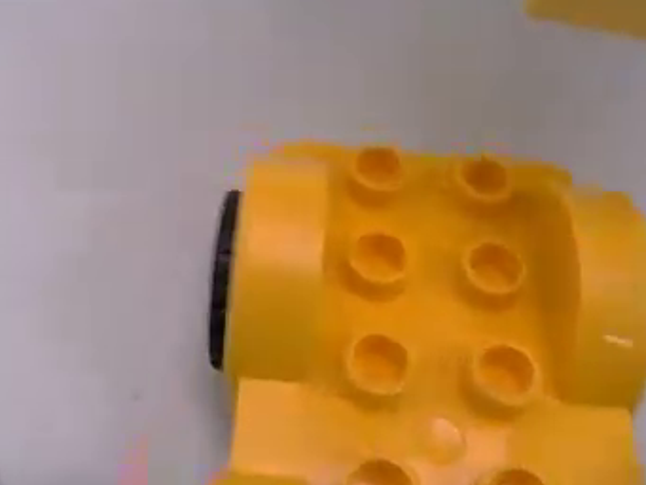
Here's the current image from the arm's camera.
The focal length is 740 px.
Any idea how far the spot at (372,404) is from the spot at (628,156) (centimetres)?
They're about 9.1 cm apart.
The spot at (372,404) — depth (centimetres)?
I'd say 9.2 cm.
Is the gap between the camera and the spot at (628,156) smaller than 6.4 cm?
no
